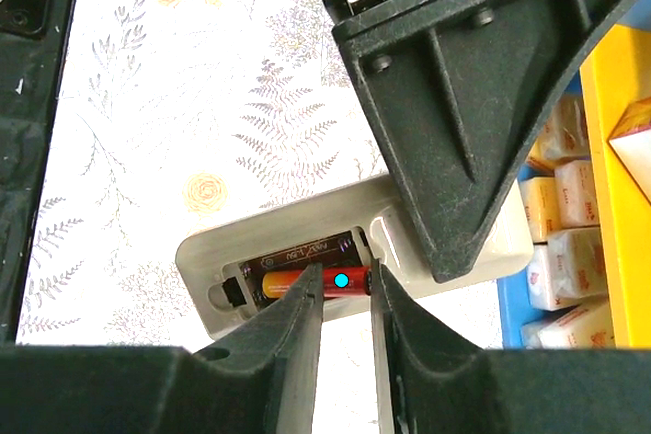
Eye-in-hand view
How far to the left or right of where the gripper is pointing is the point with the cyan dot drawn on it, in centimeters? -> Left by 0.2 cm.
